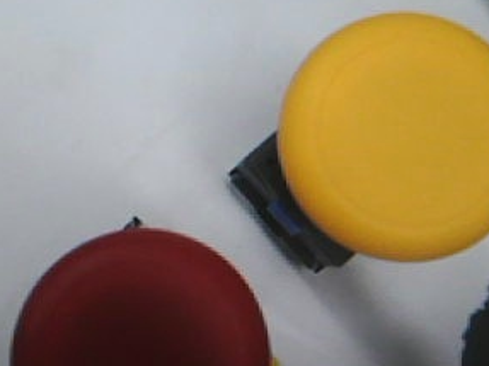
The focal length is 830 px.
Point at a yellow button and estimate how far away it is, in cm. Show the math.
Pixel: (406, 121)
Opposite edges: (405, 14), (405, 259)
Apparent span = 259 - 14 = 245 px
True span ~ 3.7 cm
Distance from the camera = focal length * true span / apparent span = 830 * 3.7 / 245 = 12.5 cm
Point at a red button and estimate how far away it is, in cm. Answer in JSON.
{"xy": [140, 354], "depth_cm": 12.2}
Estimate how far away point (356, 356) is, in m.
0.20
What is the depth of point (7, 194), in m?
0.20
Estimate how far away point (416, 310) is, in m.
0.20
